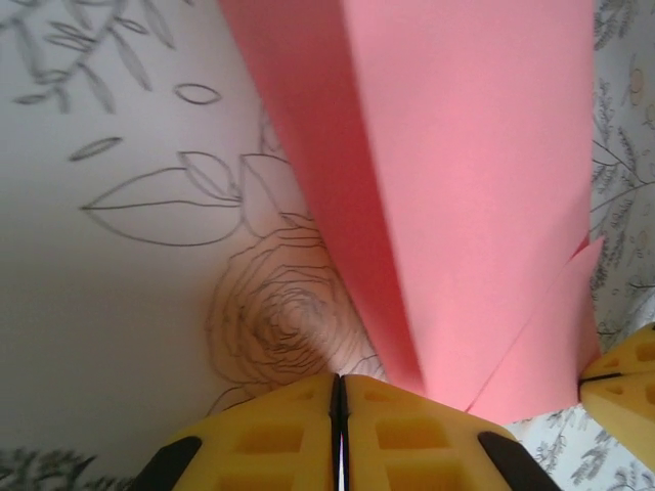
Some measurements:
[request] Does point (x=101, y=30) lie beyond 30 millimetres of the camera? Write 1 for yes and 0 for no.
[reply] 1
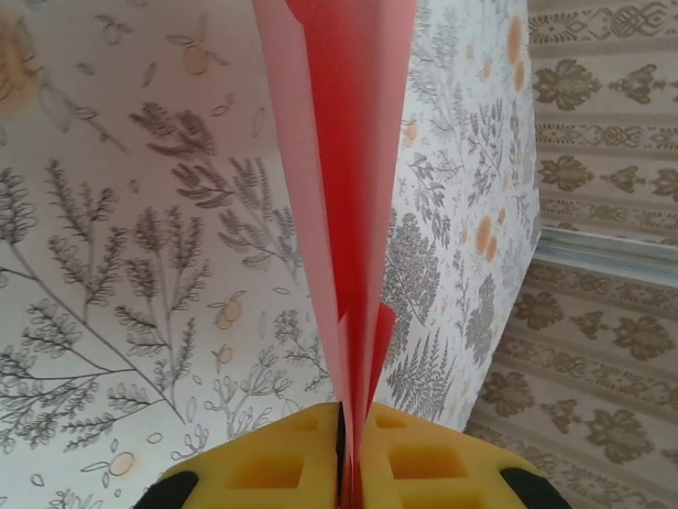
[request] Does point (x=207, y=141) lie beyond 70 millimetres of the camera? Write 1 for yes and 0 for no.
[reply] 1
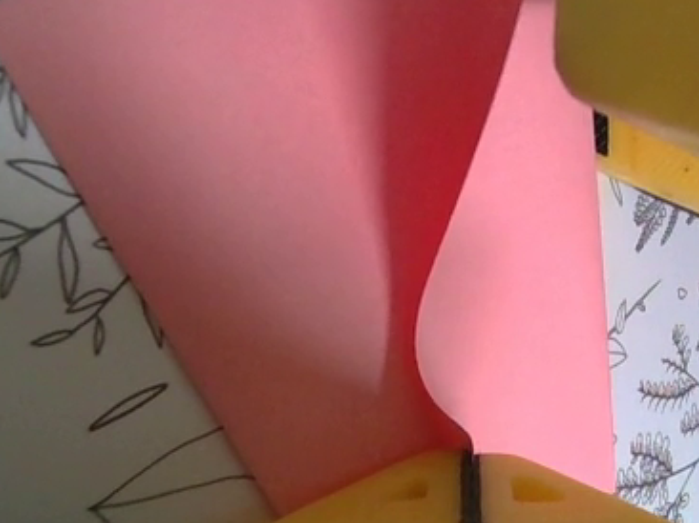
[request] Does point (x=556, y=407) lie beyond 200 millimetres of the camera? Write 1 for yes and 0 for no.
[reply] 0
